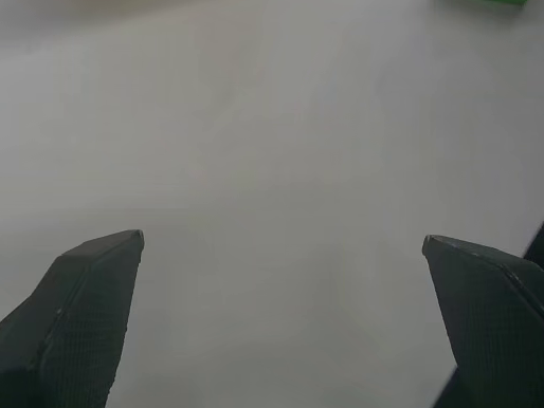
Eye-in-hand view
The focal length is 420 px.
What's the z-distance of the spot at pixel [529, 312] from the camera, in millimetres? Answer in JSON.
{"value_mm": 65}
100 millimetres — is the spot at pixel [75, 342] closer than that to the camera? Answer in JSON.
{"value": true}
What distance separates the spot at pixel [488, 357] from the camera, in millimetres? Answer in JSON.
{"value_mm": 73}
the camera and the spot at pixel [497, 261] more than 100 millimetres apart? Answer in JSON.
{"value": false}
What distance is the spot at pixel [106, 352] from the camera at, in millimetres? Answer in JSON.
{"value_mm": 73}
What is the distance between the camera and the spot at pixel [538, 363], in millimetres? Answer in JSON.
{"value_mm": 63}
Guess how far the spot at pixel [118, 359] is from the lens. (in millimetres) Answer in JSON.
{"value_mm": 78}
